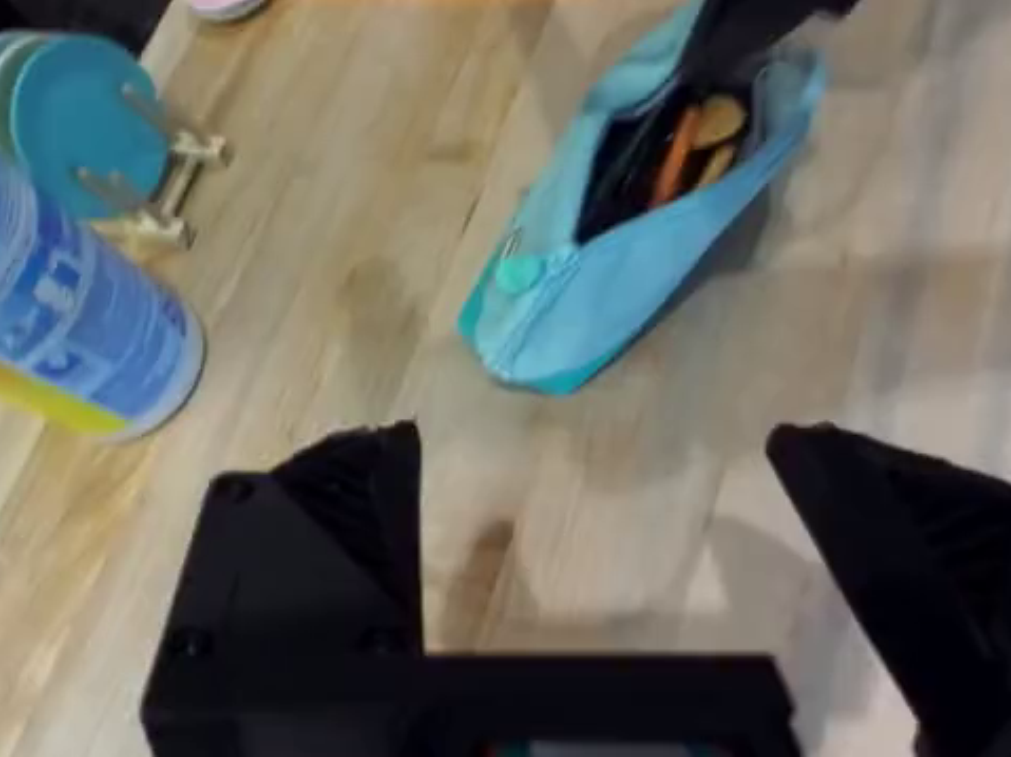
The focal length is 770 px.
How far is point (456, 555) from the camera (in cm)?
40.9
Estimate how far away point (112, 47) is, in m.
0.49
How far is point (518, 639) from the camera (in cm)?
38.7
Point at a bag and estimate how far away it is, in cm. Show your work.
Location: (570, 294)
Edge pixels: (576, 119), (714, 239)
Size in pixels = sqrt((714 - 576)^2 + (239 - 119)^2) = 183 px
True size ≈ 9.0 cm
Depth = focal length * true size / size in pixels = 770 * 9.0 / 183 = 37.9 cm
